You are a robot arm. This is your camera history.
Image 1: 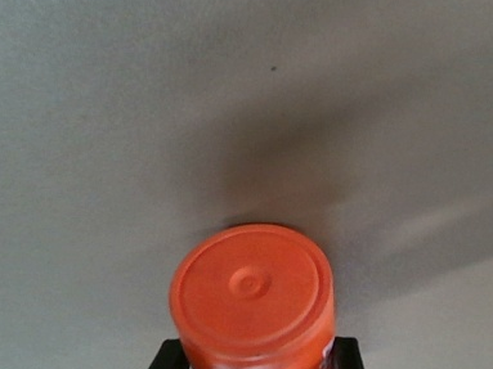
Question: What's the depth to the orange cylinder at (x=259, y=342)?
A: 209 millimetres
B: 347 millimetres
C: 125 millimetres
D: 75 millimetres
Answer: C

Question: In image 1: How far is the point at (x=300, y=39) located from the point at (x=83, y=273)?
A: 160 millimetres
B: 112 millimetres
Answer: B

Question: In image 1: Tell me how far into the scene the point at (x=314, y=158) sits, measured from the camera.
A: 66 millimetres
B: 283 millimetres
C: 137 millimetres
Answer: C

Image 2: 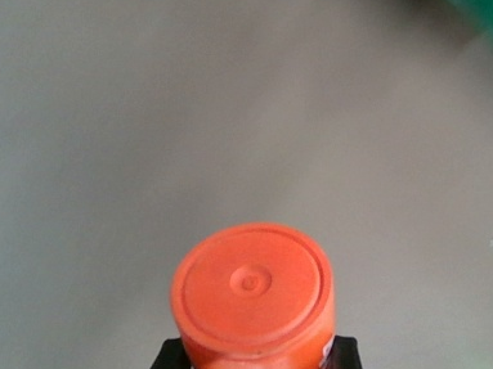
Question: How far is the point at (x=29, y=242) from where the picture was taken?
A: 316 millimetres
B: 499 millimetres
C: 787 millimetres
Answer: A

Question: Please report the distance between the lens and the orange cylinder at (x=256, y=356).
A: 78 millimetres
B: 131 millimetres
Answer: B

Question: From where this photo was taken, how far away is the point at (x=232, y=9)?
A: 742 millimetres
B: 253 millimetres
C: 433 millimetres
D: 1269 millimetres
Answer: B

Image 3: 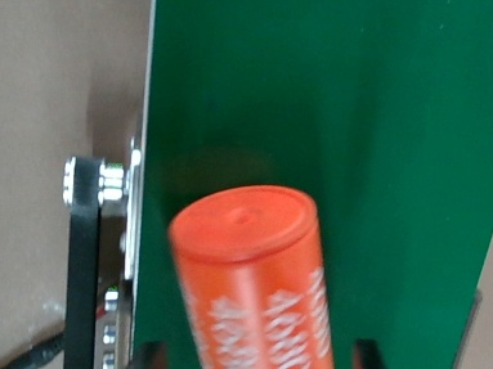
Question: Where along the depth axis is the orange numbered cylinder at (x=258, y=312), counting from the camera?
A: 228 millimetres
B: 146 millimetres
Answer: B

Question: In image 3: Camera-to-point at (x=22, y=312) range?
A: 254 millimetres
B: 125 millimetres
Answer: A

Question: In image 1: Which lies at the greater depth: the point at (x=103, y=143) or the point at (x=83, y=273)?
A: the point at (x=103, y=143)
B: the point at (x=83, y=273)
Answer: B

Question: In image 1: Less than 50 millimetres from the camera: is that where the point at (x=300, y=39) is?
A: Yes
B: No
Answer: B

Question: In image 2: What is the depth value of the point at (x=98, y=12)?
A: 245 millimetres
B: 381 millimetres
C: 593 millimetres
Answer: A

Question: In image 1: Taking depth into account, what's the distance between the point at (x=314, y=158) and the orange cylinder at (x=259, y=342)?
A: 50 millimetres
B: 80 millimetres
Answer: A

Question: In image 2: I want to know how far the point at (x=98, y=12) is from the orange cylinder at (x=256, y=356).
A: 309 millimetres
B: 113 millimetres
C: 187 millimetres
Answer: C

